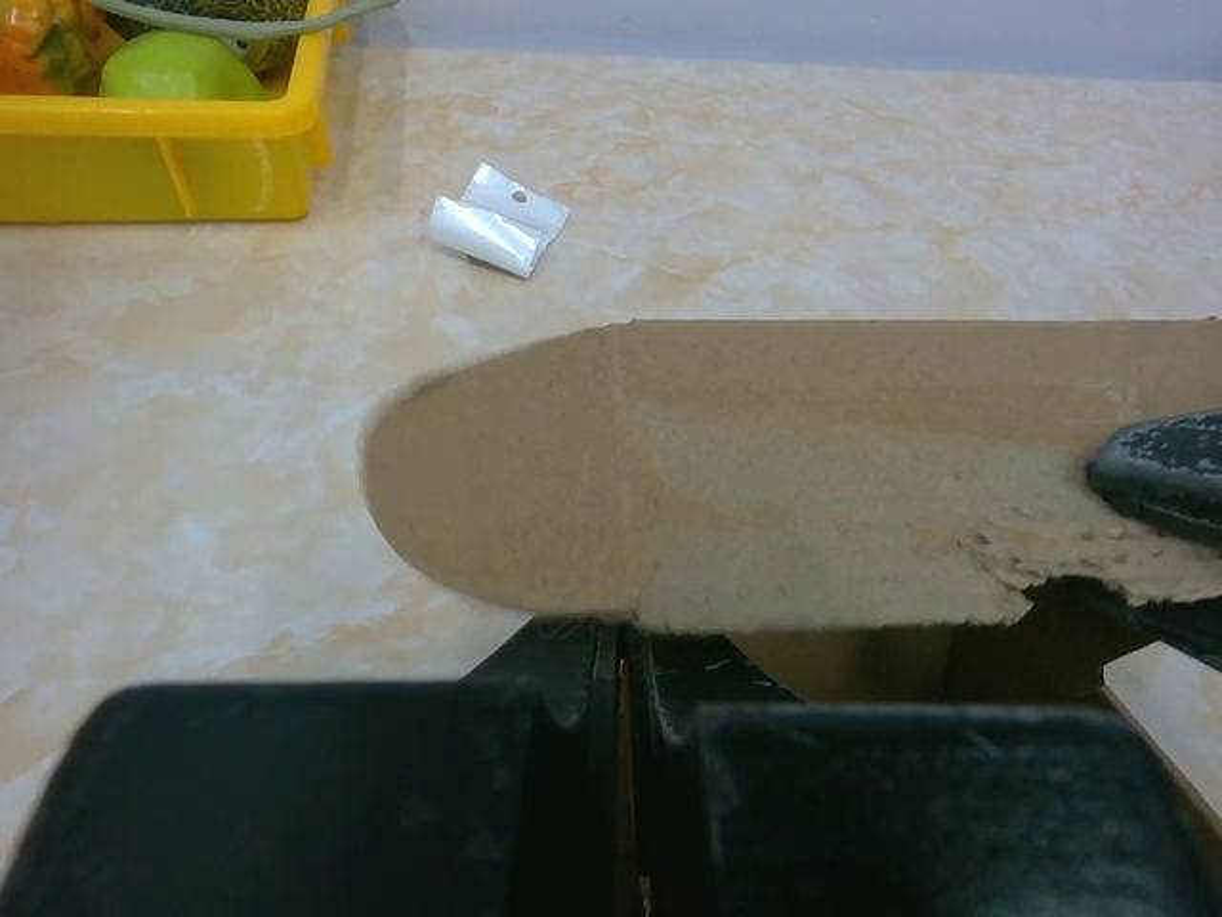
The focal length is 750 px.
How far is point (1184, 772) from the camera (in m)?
0.230
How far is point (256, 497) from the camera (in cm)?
26.3
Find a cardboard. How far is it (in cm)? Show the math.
Pixel: (676, 476)
Opposite edges: (365, 476), (1081, 476)
Size in the image = 1081 - 365 = 716 px
Real size ≈ 9.8 cm
Distance from the camera = focal length * real size / size in the image = 750 * 9.8 / 716 = 10.3 cm
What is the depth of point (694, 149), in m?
0.447
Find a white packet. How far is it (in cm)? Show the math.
Pixel: (503, 224)
Opposite edges: (457, 200), (544, 247)
Size in the image = sqrt((544 - 457)^2 + (247 - 200)^2) = 99 px
Real size ≈ 4.6 cm
Distance from the camera = focal length * real size / size in the image = 750 * 4.6 / 99 = 34.8 cm
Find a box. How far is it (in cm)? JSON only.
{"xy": [83, 161], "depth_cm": 32.0}
